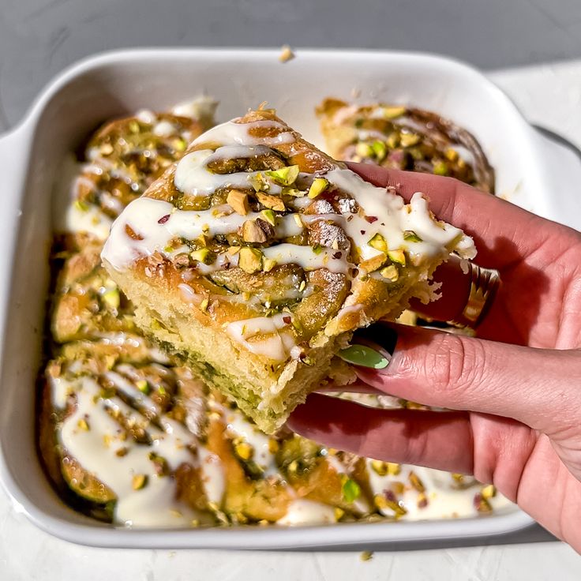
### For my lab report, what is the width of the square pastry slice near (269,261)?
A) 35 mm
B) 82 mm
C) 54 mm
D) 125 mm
B)

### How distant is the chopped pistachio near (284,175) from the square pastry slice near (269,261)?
25 mm.

